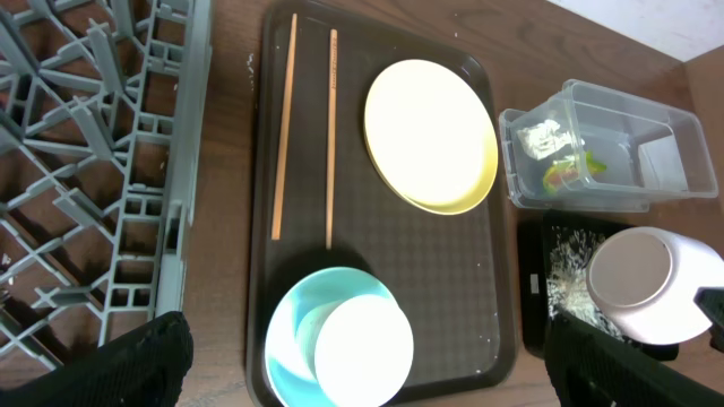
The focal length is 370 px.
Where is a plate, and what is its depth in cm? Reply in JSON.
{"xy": [428, 124], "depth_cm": 43.8}
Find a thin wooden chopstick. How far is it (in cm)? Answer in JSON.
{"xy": [292, 34], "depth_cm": 37.9}
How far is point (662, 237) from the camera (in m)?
0.348
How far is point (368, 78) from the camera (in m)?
0.412
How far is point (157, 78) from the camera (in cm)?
30.8
